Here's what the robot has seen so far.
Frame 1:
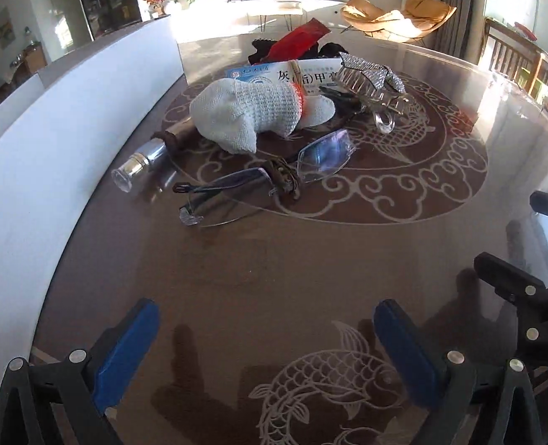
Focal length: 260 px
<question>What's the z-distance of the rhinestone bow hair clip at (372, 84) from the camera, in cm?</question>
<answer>18.3 centimetres.</answer>
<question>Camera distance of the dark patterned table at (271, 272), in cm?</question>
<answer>13.8 centimetres.</answer>
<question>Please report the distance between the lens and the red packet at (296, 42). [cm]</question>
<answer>20.8 centimetres.</answer>
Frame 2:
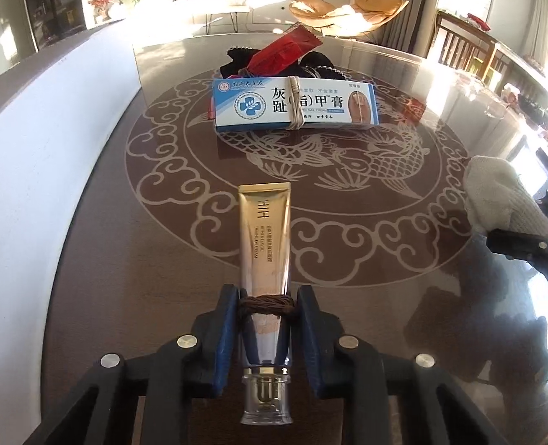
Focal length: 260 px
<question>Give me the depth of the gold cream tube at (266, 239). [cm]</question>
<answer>12.3 centimetres.</answer>
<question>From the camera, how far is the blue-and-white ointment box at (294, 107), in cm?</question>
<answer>18.6 centimetres.</answer>
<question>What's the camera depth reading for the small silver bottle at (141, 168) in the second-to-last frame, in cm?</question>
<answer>16.9 centimetres.</answer>
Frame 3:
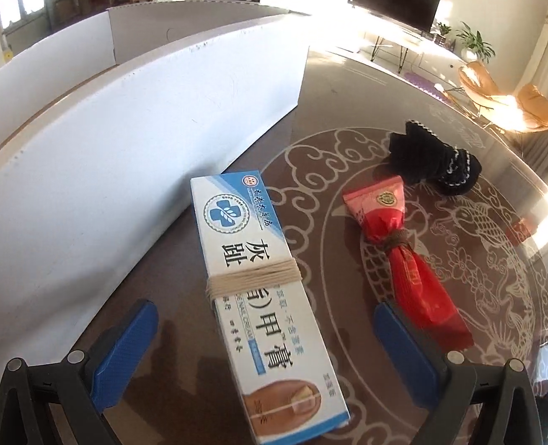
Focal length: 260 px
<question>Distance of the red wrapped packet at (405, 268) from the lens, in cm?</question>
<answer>12.1 centimetres.</answer>
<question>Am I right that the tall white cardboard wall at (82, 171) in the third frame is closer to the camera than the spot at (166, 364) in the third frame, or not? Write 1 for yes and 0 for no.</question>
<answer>1</answer>
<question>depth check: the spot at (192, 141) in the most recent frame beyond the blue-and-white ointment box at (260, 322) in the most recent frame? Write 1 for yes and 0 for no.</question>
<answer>1</answer>
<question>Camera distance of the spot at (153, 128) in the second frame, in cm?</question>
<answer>20.7 centimetres.</answer>
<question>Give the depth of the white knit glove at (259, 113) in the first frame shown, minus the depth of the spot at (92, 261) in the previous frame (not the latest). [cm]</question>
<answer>4.3 centimetres.</answer>
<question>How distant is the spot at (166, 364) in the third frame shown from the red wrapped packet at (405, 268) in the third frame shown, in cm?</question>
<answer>13.0 centimetres.</answer>
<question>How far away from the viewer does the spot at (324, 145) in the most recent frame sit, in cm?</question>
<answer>20.7 centimetres.</answer>
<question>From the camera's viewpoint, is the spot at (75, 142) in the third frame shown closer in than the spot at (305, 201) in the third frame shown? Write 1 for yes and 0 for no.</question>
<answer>1</answer>
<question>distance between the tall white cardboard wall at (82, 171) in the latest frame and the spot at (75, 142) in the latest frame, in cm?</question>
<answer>1.3 centimetres.</answer>
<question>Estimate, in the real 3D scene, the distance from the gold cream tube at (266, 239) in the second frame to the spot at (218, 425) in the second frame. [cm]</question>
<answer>9.4 centimetres.</answer>
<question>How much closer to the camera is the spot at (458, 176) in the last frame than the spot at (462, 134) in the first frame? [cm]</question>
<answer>4.9 centimetres.</answer>
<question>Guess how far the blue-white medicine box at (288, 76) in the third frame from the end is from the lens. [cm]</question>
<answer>21.1 centimetres.</answer>
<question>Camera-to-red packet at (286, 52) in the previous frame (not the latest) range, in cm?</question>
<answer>18.1 centimetres.</answer>
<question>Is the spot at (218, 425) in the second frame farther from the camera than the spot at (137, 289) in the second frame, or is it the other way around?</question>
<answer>The spot at (137, 289) in the second frame.</answer>
